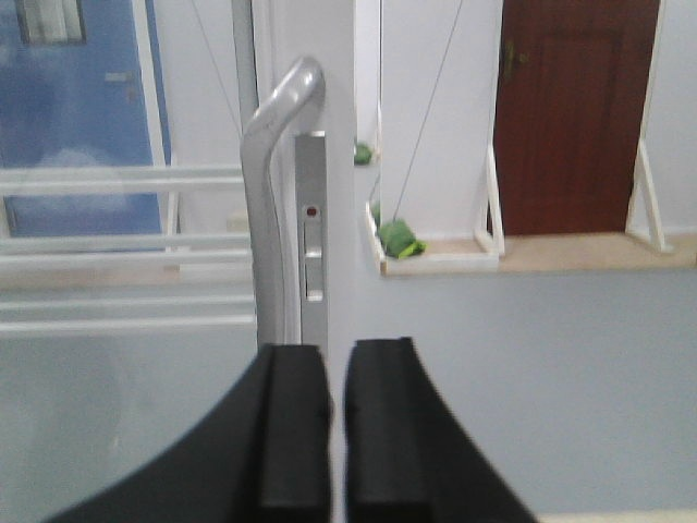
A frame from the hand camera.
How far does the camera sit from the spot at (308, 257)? 467mm
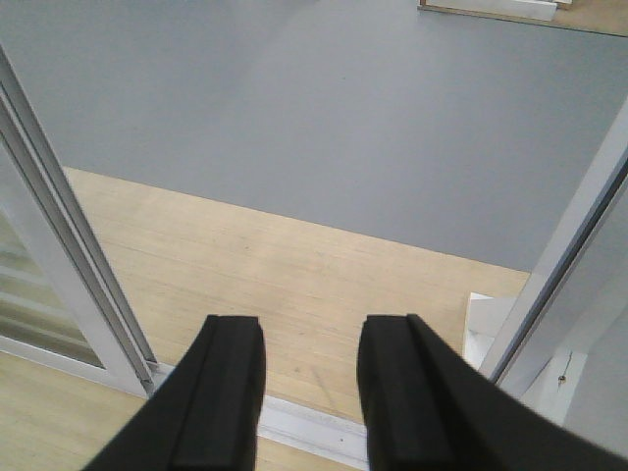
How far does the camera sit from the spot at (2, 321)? 1098mm
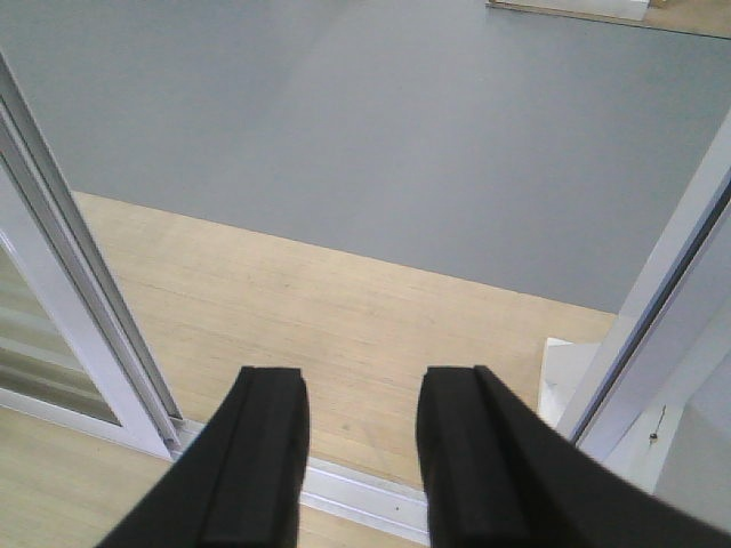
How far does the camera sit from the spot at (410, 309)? 1294mm
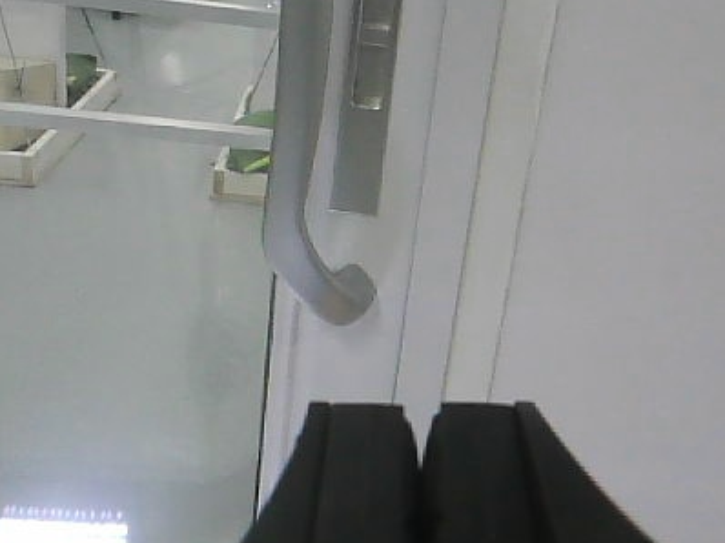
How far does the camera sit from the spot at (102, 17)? 497mm
